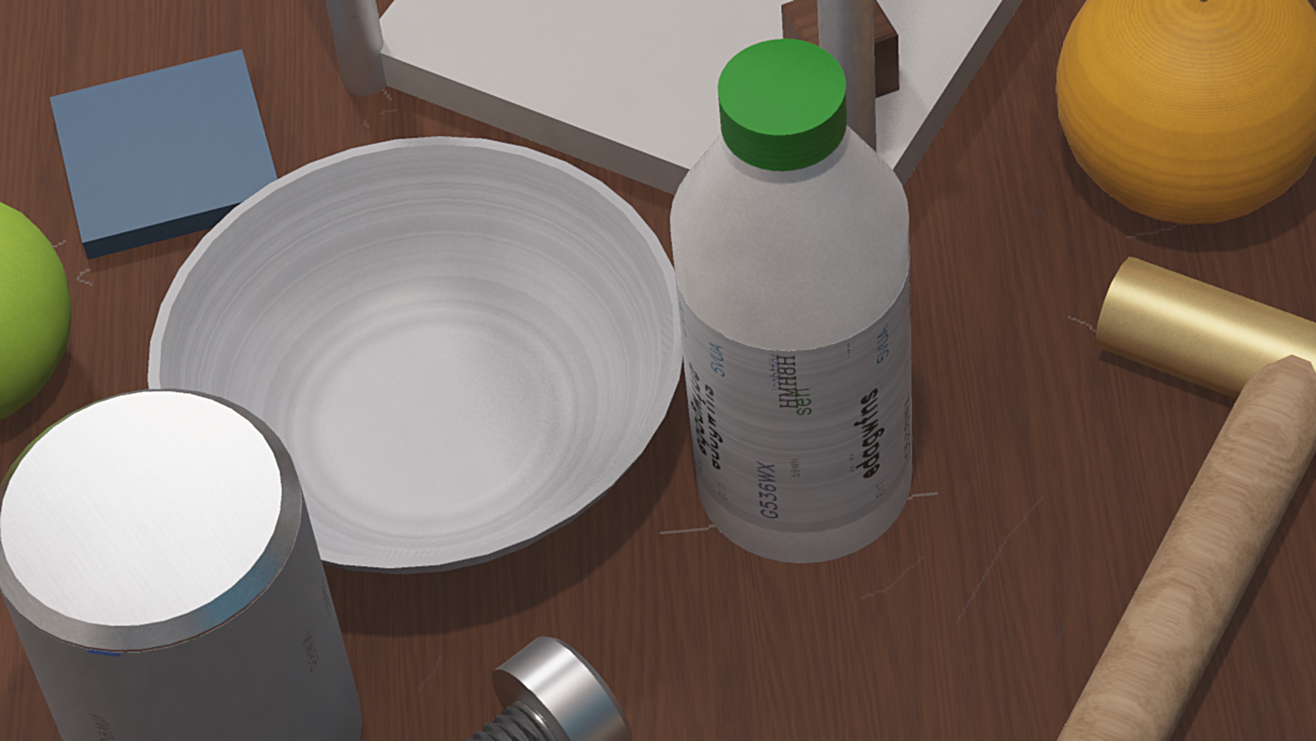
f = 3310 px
What is the true 3D distance from the bowl seen at (433, 343) to the bottle seen at (794, 314)?
Answer: roughly 16.5 cm
is the bottle seen at (794, 314) behind the tile seen at (162, 152) depth-wise
(Y/N)
Answer: N
Report the depth value at the spot at pixel (660, 76).
Answer: roughly 96.8 cm
Give the depth of the bowl seen at (433, 343) relative to the camera.
Answer: roughly 92.9 cm
